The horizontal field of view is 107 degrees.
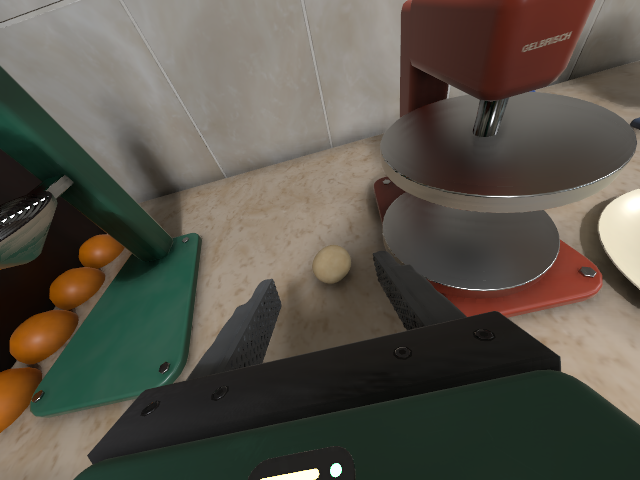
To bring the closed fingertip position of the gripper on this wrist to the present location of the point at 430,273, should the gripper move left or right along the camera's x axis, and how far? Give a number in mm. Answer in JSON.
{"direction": "right", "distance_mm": 105}

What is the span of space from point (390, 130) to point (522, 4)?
4.61 inches

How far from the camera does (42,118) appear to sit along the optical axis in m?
0.244

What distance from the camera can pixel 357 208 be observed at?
1.218ft

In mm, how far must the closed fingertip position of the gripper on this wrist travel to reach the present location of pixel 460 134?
164

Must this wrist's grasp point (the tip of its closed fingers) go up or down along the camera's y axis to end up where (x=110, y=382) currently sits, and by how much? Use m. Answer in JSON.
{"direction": "down", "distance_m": 0.121}

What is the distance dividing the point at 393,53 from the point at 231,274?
464 mm

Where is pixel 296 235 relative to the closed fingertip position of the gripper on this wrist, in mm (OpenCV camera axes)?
(-40, -37, 179)

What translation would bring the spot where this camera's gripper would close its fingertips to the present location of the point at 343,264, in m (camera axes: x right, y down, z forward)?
(0.022, -0.003, 0.086)

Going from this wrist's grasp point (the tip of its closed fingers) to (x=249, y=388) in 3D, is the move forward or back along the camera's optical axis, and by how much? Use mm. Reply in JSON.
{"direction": "back", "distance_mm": 119}

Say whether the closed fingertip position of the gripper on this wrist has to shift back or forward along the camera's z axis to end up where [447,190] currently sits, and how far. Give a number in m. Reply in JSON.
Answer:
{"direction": "back", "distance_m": 0.024}

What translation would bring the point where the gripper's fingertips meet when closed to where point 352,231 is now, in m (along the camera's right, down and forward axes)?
(0.042, -0.043, 0.158)

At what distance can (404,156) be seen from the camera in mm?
197

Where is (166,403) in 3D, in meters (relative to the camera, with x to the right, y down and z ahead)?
(-0.043, 0.046, 0.067)

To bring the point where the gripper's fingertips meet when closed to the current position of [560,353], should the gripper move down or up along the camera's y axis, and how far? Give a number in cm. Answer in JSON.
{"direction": "down", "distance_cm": 6.2}

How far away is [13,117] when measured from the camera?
0.729 feet

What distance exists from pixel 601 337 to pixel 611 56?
62.3cm

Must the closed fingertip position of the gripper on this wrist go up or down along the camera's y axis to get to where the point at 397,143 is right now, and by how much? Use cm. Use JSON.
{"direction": "up", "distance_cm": 11.6}

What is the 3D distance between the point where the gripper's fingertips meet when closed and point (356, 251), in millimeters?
140

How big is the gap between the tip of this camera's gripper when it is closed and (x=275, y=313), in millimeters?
44
